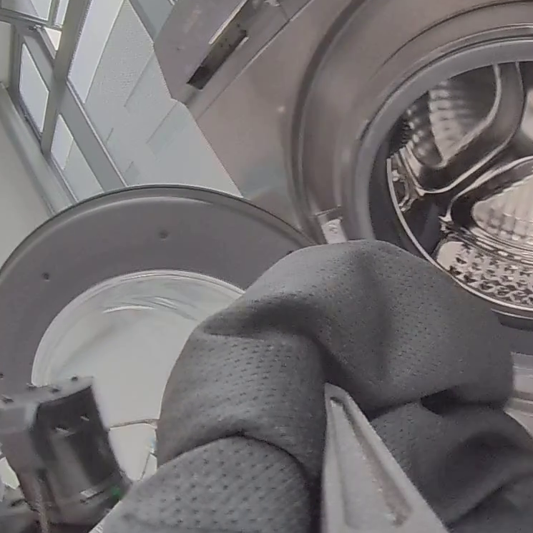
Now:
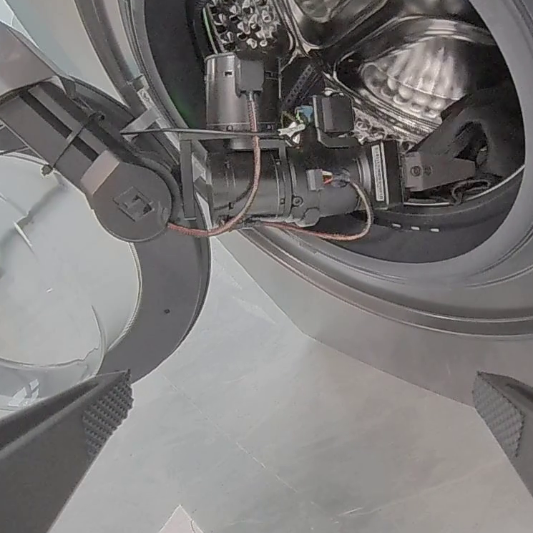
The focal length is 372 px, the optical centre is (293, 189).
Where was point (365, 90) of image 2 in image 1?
[477, 228]
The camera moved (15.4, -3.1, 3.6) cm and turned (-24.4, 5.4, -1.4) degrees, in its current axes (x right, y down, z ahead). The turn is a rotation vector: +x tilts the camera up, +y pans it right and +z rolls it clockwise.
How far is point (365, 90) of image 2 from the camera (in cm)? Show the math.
Match in image 1: (477, 228)
Lens distortion: too large to triangulate
Depth ≈ 56.2 cm
